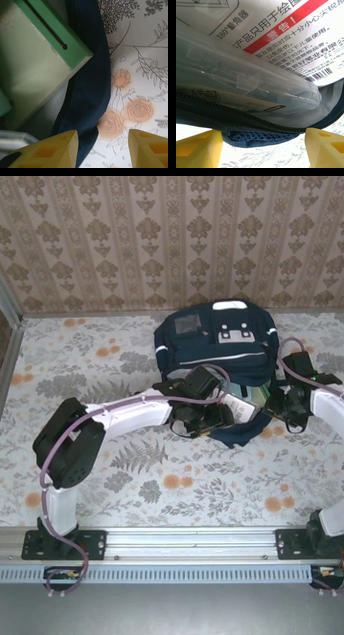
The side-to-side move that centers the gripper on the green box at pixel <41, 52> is 51 millimeters left.
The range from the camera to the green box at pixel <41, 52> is 114 millimeters.
